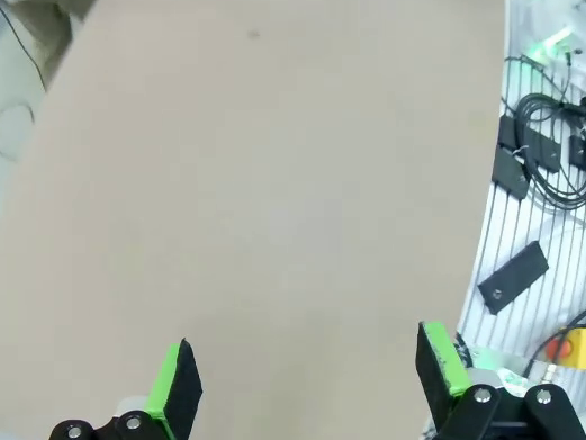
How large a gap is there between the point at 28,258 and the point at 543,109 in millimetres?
920

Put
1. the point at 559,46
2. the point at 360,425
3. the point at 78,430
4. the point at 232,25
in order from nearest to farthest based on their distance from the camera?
1. the point at 78,430
2. the point at 360,425
3. the point at 232,25
4. the point at 559,46

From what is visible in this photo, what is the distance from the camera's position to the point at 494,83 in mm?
528

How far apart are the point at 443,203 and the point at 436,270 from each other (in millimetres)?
85

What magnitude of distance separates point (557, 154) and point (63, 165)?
83.5cm

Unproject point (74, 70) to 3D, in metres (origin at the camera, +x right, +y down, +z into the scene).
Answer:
(-0.289, -0.202, 0.466)

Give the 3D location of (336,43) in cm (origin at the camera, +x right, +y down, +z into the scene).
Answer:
(6.1, -23.5, 50.8)

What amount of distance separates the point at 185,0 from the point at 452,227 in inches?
18.40

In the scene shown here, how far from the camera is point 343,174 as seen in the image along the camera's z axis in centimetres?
48.2

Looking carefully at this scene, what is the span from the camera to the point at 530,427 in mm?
84

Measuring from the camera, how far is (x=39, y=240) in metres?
0.43

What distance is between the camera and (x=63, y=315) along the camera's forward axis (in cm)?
42.4

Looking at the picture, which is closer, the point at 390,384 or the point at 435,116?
the point at 390,384

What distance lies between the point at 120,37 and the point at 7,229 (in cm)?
29.5

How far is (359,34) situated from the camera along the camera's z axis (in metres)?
0.51

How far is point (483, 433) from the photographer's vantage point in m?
0.08

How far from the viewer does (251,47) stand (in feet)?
1.62

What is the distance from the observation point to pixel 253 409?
43.1cm

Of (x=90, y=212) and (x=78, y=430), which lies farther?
(x=90, y=212)

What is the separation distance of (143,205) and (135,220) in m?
0.02

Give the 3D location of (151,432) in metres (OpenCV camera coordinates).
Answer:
(-0.035, 0.054, 0.089)

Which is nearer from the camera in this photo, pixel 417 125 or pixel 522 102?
pixel 417 125

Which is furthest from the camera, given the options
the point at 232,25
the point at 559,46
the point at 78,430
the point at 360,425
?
the point at 559,46
